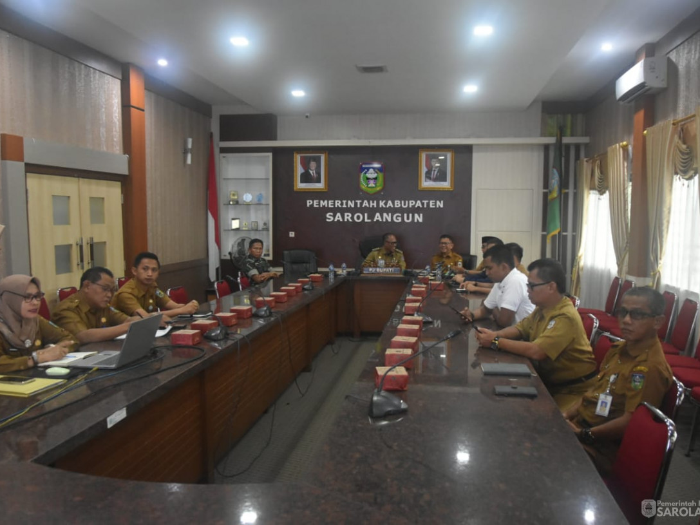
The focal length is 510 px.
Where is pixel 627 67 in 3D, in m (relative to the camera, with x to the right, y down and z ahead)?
(3.08, -2.16, 5.62)

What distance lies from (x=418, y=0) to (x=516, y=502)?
3.26 meters

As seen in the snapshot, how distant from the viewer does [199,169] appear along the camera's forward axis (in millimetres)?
7512

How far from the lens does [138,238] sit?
19.0 ft

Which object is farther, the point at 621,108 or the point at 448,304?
the point at 621,108

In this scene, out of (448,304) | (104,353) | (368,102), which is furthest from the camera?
(368,102)

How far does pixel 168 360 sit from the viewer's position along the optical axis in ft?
7.48

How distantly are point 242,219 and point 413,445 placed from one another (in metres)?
6.94

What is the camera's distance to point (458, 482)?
122 cm

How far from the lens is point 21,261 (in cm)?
428

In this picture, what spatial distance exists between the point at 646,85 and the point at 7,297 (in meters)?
5.17

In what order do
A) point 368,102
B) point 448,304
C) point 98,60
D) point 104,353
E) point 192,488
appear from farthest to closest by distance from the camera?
1. point 368,102
2. point 98,60
3. point 448,304
4. point 104,353
5. point 192,488

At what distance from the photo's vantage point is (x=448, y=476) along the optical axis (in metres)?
1.25

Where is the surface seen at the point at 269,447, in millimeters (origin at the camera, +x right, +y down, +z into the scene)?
(-488, 1122, 3085)

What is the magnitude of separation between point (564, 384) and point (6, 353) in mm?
2481

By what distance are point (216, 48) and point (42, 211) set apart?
2150 millimetres

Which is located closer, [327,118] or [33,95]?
[33,95]

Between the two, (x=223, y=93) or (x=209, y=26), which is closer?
(x=209, y=26)

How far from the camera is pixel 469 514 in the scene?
1.08 metres

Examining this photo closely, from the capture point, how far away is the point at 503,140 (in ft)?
23.5

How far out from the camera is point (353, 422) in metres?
1.60

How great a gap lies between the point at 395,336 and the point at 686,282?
3.15 metres

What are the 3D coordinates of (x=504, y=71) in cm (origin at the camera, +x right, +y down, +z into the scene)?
(157, -194, 517)
